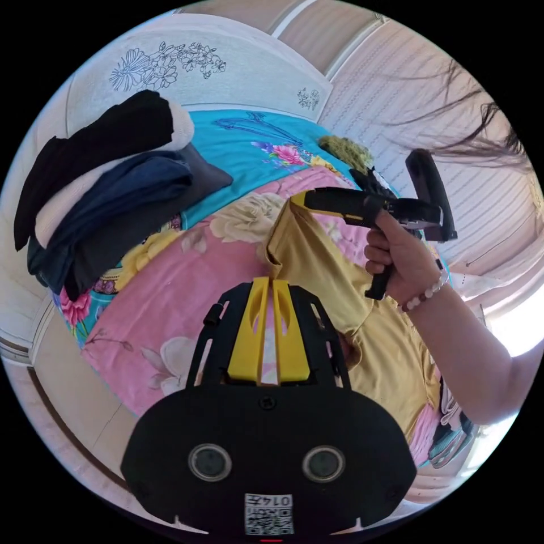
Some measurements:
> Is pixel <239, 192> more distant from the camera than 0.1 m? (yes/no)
yes
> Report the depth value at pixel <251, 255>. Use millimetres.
244 mm
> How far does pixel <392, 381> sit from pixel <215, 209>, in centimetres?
53.2 cm
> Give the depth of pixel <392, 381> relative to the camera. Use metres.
0.259 m
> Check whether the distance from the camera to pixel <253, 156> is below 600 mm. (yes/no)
yes
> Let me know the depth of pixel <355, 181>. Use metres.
0.690 m
